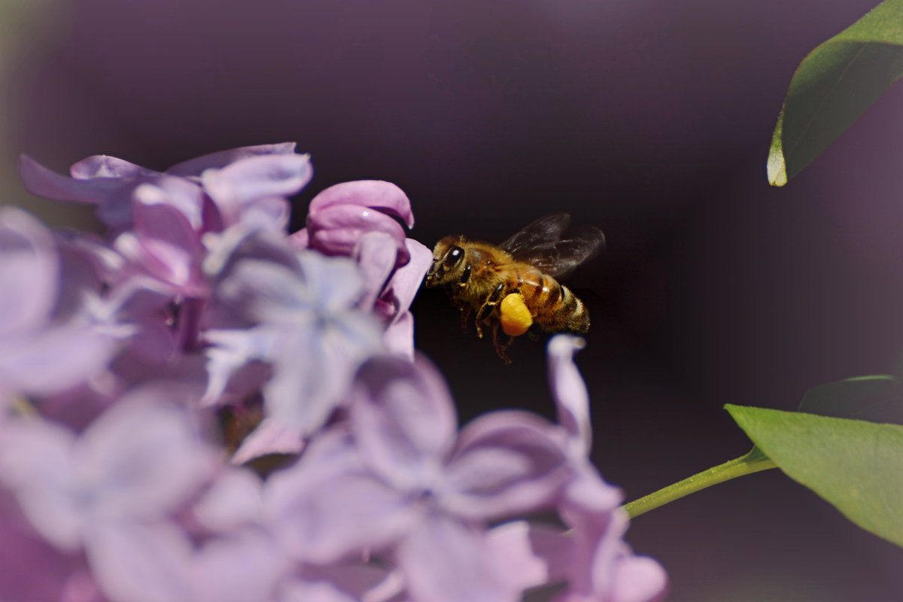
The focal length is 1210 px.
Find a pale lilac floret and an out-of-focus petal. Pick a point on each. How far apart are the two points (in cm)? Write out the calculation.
Pale lilac floret: at (206, 175), depth ≈ 9.2 cm
Out-of-focus petal: at (332, 505), depth ≈ 7.9 cm
Offset across the image ≈ 2.5 cm
Depth offset = 9.2 - 7.9 = 1.3 cm
Straight-line distance = sqrt(offset across the image^2 + depth offset^2) = sqrt(2.5^2 + 1.3^2) = 2.8 cm
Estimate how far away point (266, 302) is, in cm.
8.2
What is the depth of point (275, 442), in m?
0.097
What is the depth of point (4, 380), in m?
0.076
